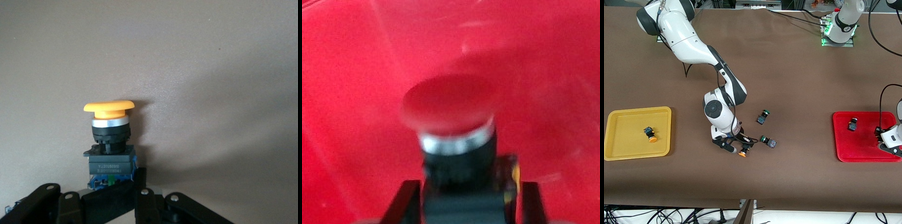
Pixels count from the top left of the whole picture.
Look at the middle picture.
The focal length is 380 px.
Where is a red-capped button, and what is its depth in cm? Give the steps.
Position in the image: (449, 104)
Endpoints: (403, 105), (495, 105)
Size in the image = 495 − 403 = 92 px
Real size ≈ 3.4 cm
Depth = focal length × real size ÷ size in the image = 380 × 3.4 ÷ 92 = 14.0 cm
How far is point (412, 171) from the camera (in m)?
0.222
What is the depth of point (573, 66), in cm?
19.8
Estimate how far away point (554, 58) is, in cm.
19.8
